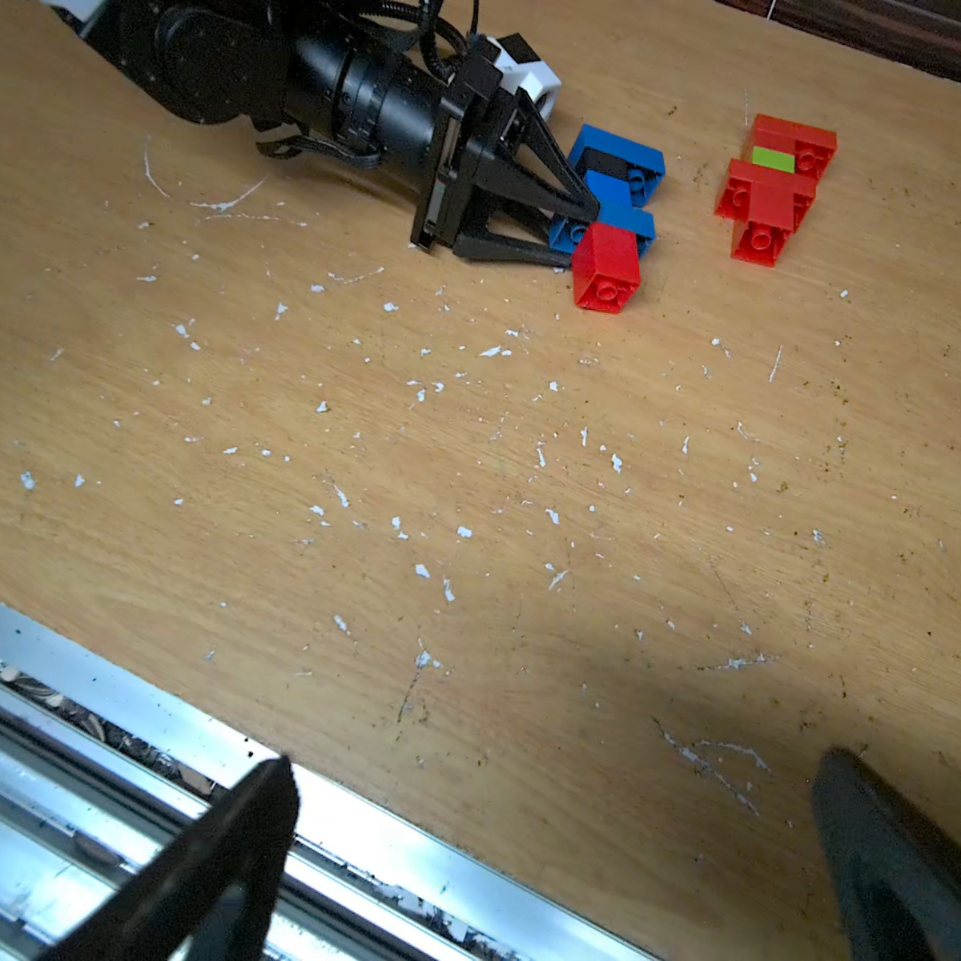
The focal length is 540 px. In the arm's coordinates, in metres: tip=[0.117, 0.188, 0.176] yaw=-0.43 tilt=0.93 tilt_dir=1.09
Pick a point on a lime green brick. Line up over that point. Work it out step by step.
Lime green brick: at (770, 158)
Where the gripper would land: (516, 775)
Gap right in the picture ~ 0.171 m
Gap up in the picture ~ 0.373 m
Picture right, in the arm's axes = (cos(yaw), sin(yaw)) = (cos(-0.43), sin(-0.43)) = (0.909, -0.417)
Picture up, in the arm's axes = (-sin(yaw), cos(yaw)) = (0.417, 0.909)
Move = gap right * picture right + gap up * picture up = 0.171 * (0.909, -0.417) + 0.373 * (0.417, 0.909) = (0.311, 0.268) m
Target = tip + move = (0.117, 0.188) + (0.311, 0.268) = (0.428, 0.456) m
Distance to move = sqrt(0.311**2 + 0.268**2) = 0.411 m
Lined up before moving (within 0.02 m)? 0.411 >= 0.02, so no
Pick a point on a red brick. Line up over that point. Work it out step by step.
Red brick: at (606, 266)
Where the gripper would land: (516, 775)
Gap right in the picture ~ 0.047 m
Gap up in the picture ~ 0.266 m
Picture right, in the arm's axes = (cos(yaw), sin(yaw)) = (cos(-0.43), sin(-0.43)) = (0.909, -0.417)
Picture up, in the arm's axes = (-sin(yaw), cos(yaw)) = (0.417, 0.909)
Move = gap right * picture right + gap up * picture up = 0.047 * (0.909, -0.417) + 0.266 * (0.417, 0.909) = (0.154, 0.222) m
Target = tip + move = (0.117, 0.188) + (0.154, 0.222) = (0.271, 0.410) m
Distance to move = sqrt(0.154**2 + 0.222**2) = 0.270 m
Lined up before moving (within 0.02 m)? 0.270 >= 0.02, so no
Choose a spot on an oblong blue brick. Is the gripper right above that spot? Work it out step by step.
Oblong blue brick: at (622, 154)
Where the gripper would land: (516, 775)
Gap right in the picture ~ 0.060 m
Gap up in the picture ~ 0.358 m
Picture right, in the arm's axes = (cos(yaw), sin(yaw)) = (cos(-0.43), sin(-0.43)) = (0.909, -0.417)
Picture up, in the arm's axes = (-sin(yaw), cos(yaw)) = (0.417, 0.909)
Move = gap right * picture right + gap up * picture up = 0.060 * (0.909, -0.417) + 0.358 * (0.417, 0.909) = (0.204, 0.300) m
Target = tip + move = (0.117, 0.188) + (0.204, 0.300) = (0.321, 0.488) m
Distance to move = sqrt(0.204**2 + 0.300**2) = 0.363 m
Lined up (within 0.02 m)? 0.363 >= 0.02, so no
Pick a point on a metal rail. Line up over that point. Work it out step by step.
Metal rail: at (14, 666)
Where the gripper would land: (516, 775)
Gap right in the picture ~ -0.250 m
Gap up in the picture ~ 0.042 m
Picture right, in the arm's axes = (cos(yaw), sin(yaw)) = (cos(-0.43), sin(-0.43)) = (0.909, -0.417)
Picture up, in the arm's axes = (-sin(yaw), cos(yaw)) = (0.417, 0.909)
Move = gap right * picture right + gap up * picture up = -0.250 * (0.909, -0.417) + 0.042 * (0.417, 0.909) = (-0.210, 0.142) m
Target = tip + move = (0.117, 0.188) + (-0.210, 0.142) = (-0.093, 0.330) m
Distance to move = sqrt((-0.210)**2 + 0.142**2) = 0.254 m
Lined up before moving (within 0.02 m)? 0.254 >= 0.02, so no
